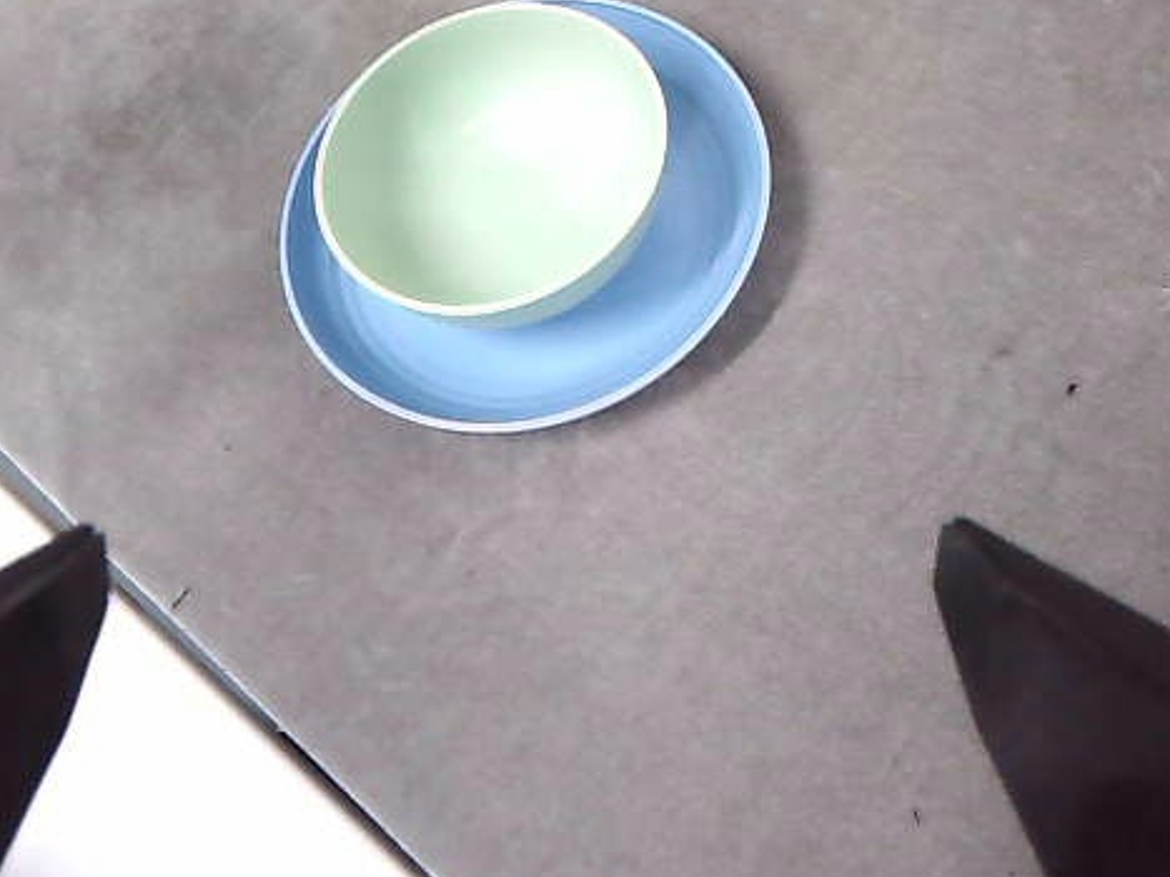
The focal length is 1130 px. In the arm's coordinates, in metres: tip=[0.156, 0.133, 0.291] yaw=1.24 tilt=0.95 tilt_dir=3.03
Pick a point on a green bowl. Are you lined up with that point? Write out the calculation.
Green bowl: at (489, 164)
Where the gripper would land if it went straight down: (773, 830)
Gap right in the image: about -0.089 m
Gap up in the image: about 0.253 m
Image right, in the arm's axes = (cos(yaw), sin(yaw)) = (cos(1.24), sin(1.24)) = (0.325, 0.946)
Image up, in the arm's axes = (-sin(yaw), cos(yaw)) = (-0.946, 0.325)
Move = gap right * image right + gap up * image up = -0.089 * (0.325, 0.946) + 0.253 * (-0.946, 0.325) = (-0.268, -0.002) m
New position = tip + move = (0.156, 0.133) + (-0.268, -0.002) = (-0.112, 0.131) m
Length of the move = sqrt((-0.268)^2 + (-0.002)^2) = 0.268 m
Lined up (within 0.02 m)? 0.268 >= 0.02, so no
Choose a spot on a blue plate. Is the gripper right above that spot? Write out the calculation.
Blue plate: at (702, 254)
Where the gripper would land if it went straight down: (773, 830)
Gap right in the image: about -0.004 m
Gap up in the image: about 0.200 m
Image right, in the arm's axes = (cos(yaw), sin(yaw)) = (cos(1.24), sin(1.24)) = (0.325, 0.946)
Image up, in the arm's axes = (-sin(yaw), cos(yaw)) = (-0.946, 0.325)
Move = gap right * image right + gap up * image up = -0.004 * (0.325, 0.946) + 0.200 * (-0.946, 0.325) = (-0.191, 0.061) m
New position = tip + move = (0.156, 0.133) + (-0.191, 0.061) = (-0.035, 0.194) m
Length of the move = sqrt((-0.191)^2 + 0.061^2) = 0.201 m
Lined up (within 0.02 m)? 0.201 >= 0.02, so no
